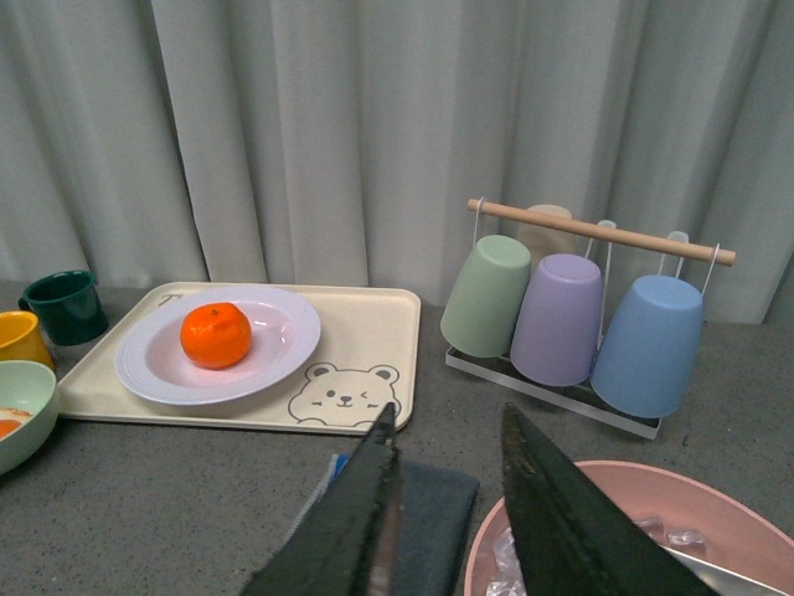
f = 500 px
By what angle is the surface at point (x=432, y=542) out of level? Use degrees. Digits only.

6

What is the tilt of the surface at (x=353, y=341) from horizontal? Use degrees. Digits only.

0

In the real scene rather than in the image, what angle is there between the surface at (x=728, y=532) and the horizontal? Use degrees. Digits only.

73

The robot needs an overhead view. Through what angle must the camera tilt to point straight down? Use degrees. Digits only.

60

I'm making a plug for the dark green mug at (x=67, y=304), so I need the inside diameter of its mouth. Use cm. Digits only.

6.5

